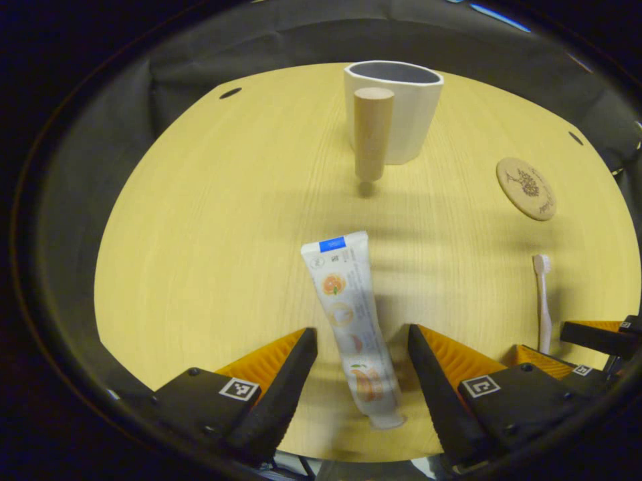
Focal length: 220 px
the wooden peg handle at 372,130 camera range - 10.9 centimeters
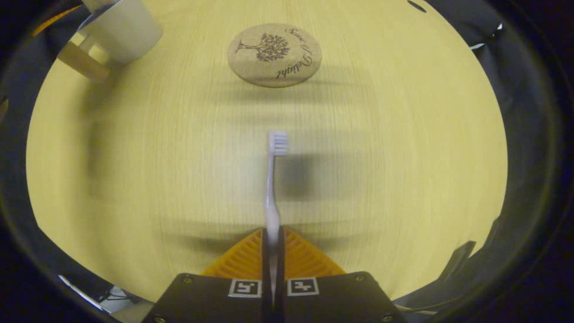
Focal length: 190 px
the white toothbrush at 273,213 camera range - 14.6 centimeters
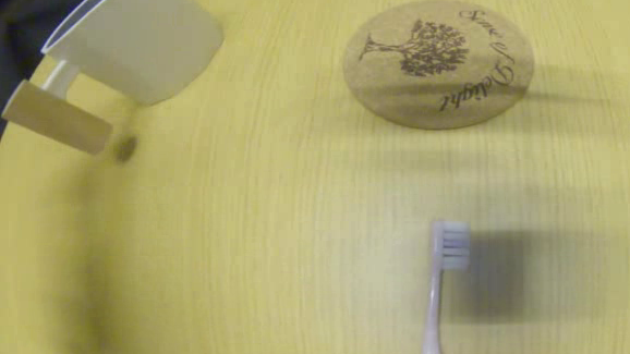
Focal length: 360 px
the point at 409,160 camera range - 14.8 centimeters
